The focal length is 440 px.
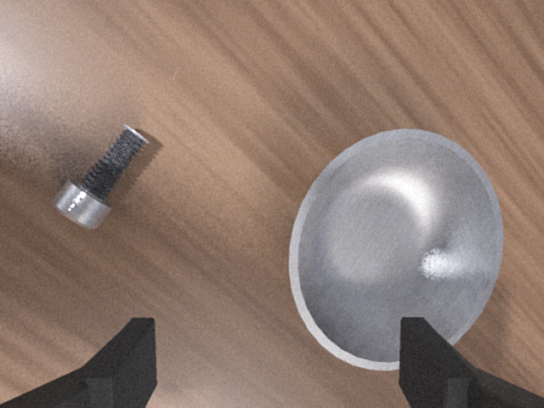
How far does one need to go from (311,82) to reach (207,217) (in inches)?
2.45

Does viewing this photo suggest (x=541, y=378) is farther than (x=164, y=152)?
Yes

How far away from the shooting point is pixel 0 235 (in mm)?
138

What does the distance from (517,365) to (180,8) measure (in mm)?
212

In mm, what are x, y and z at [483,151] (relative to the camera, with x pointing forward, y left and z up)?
(188, -90, 22)

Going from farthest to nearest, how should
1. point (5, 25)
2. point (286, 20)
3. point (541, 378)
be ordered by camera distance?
1. point (541, 378)
2. point (286, 20)
3. point (5, 25)

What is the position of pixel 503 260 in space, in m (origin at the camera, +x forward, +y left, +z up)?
(0.198, -0.104, -0.025)

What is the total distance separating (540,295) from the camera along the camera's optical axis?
0.207m

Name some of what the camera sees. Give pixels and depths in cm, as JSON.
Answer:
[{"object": "bowl", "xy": [394, 245], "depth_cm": 17.6}, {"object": "bolt", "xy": [99, 183], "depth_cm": 13.4}]

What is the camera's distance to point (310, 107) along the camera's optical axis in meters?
0.163

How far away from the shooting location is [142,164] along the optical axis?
148mm

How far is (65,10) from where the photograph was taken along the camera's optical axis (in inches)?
5.37

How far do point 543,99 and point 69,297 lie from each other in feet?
0.684

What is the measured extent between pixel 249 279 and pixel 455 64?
0.394ft

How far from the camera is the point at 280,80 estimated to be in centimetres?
15.9

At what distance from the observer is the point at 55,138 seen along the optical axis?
14.0 centimetres

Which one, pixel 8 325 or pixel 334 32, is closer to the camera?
pixel 8 325

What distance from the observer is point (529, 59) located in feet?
0.623
